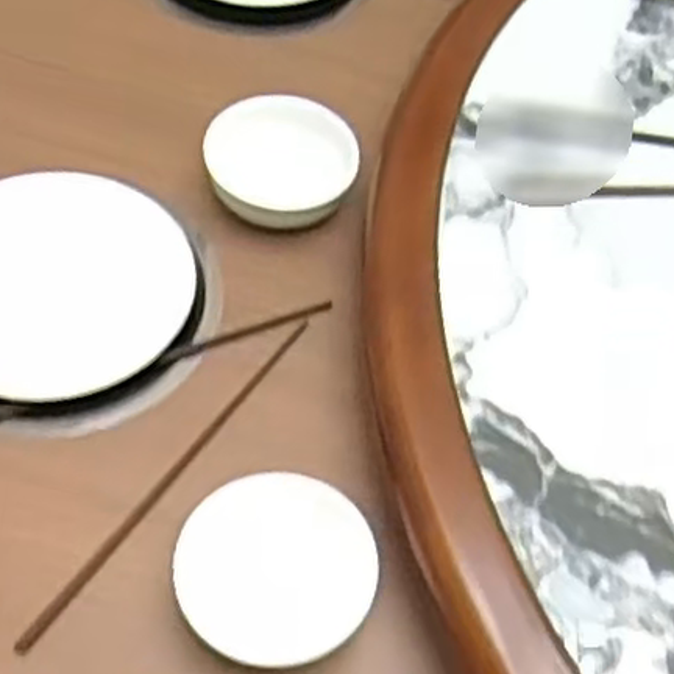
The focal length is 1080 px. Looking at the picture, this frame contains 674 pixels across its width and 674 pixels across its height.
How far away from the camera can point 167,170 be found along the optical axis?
0.823m

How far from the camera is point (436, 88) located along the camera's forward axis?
80.3 centimetres

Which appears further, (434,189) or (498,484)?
(434,189)

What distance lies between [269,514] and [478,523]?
0.398ft

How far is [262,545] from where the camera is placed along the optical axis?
62.3cm

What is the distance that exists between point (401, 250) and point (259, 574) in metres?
0.233

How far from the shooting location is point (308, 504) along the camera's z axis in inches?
25.05

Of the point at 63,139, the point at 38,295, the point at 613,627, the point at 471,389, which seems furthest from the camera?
the point at 63,139

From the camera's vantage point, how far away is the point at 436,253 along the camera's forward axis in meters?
0.723

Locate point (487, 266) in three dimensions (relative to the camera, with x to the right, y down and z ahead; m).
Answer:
(0.102, -0.048, 0.725)

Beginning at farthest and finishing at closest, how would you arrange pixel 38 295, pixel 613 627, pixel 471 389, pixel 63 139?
pixel 63 139 > pixel 38 295 > pixel 471 389 > pixel 613 627

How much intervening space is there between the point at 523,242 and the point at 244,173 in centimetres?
21.2

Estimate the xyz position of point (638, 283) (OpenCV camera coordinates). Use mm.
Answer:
(211, -38, 741)

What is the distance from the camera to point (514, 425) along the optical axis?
0.649 m

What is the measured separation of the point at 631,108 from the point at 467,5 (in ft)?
0.547

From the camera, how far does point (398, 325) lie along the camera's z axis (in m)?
0.679

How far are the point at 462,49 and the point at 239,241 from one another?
0.230 m

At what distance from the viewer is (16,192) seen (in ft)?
2.578

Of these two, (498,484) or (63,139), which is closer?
(498,484)

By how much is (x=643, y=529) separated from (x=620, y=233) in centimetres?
22.8

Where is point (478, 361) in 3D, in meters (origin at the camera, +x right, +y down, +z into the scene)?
(0.089, 0.015, 0.678)

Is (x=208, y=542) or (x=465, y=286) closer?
(x=208, y=542)

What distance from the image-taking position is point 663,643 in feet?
1.895
